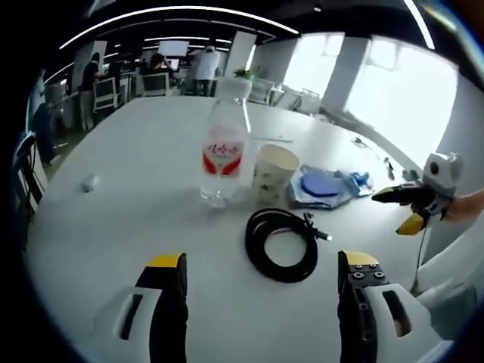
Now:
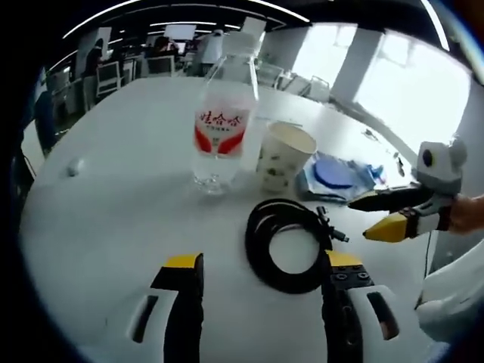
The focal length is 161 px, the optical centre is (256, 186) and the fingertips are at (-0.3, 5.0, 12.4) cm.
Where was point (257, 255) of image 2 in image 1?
[255, 253]
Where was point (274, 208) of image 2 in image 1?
[267, 216]
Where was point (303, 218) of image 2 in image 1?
[292, 222]
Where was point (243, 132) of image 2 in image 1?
[240, 158]
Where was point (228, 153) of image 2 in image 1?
[229, 174]
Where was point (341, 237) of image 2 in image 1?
[324, 237]
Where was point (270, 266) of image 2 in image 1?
[267, 261]
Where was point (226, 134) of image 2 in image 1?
[227, 160]
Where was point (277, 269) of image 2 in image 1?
[272, 263]
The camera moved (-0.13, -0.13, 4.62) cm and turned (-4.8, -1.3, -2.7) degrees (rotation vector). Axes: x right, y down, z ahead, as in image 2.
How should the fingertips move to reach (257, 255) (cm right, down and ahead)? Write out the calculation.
Match in image 1: (255, 253)
Lens distortion: small
Without the rotation = (255, 253) rotated by (4.8, 1.3, 2.7) degrees = (256, 238)
Parallax in y = 238 − 255 = -17 px
Pixels from centre = 238 − 186 = 52 px
Depth = (focal length × move down − pixels from centre × move ahead) ÷ parallax = (161 × (-0.13) − 52 × 4.62) ÷ (-17) = (-20.93 − 240.24) ÷ (-17) = -261.17 ÷ (-17) = 15.4 cm
Right of the camera ≈ 0.1 cm
Down from the camera ≈ 7.1 cm
From the fingertips = (right, down, depth) − fingertips = (0.1, 7.1, 15.4) − (-0.3, 5.0, 12.4) = (0.4, 2.1, 3.0) cm
Between the fingers? no
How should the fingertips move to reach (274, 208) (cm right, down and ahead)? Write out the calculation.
Match in image 1: (267, 216)
Lens distortion: small
Without the rotation = (267, 216) rotated by (4.8, 1.3, 2.7) degrees = (269, 203)
Parallax in x = 269 − 274 = -5 px, too small to triangulate
Estimated depth ≈ 19.1 cm
Right of the camera = (x − centre x) × depth ÷ focal length = (274 − 256) × 19.1 ÷ 161 = 2.1 cm
Down from the camera = (y − centre y) × depth ÷ focal length = (208 − 186) × 19.1 ÷ 161 = 2.6 cm
From the fingertips = (right, down, depth) − fingertips = (2.1, 2.6, 19.1) − (-0.3, 5.0, 12.4) = (2.4, -2.4, 6.7) cm
Between the fingers? no
